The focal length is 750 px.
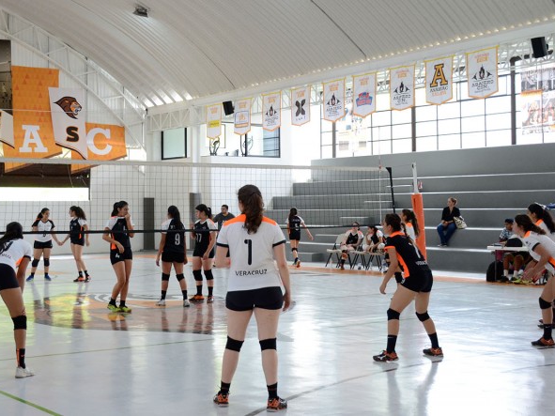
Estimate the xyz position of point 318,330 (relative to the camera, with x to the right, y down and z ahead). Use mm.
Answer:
(530, 1588, 9799)

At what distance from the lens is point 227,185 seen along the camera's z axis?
29002 mm

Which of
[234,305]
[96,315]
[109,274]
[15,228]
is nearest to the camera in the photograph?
[234,305]

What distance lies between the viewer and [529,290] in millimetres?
15129

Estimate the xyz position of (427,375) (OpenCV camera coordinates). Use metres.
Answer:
(1.38, 1.54, 7.03)

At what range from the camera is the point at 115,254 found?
10.8 meters

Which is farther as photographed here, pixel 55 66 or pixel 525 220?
pixel 55 66

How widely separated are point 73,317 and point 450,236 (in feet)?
42.8

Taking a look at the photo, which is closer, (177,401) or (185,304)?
(177,401)

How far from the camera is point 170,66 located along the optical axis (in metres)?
27.0

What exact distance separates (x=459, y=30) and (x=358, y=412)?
15.0 meters

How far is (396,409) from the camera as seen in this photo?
18.9ft

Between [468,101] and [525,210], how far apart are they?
6.35 m

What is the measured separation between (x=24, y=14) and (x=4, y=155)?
18.4ft

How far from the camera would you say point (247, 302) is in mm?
5657

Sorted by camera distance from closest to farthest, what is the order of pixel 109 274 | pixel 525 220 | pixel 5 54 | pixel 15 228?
1. pixel 15 228
2. pixel 525 220
3. pixel 109 274
4. pixel 5 54

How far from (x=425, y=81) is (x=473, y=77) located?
4.57 feet

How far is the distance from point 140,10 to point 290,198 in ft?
28.7

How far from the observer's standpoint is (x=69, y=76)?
29.3 m

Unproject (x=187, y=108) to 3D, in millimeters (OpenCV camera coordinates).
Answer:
(-3510, -3873, 28869)

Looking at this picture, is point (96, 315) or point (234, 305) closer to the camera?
point (234, 305)

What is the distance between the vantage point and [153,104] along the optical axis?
102 ft

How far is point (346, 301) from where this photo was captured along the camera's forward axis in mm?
13094
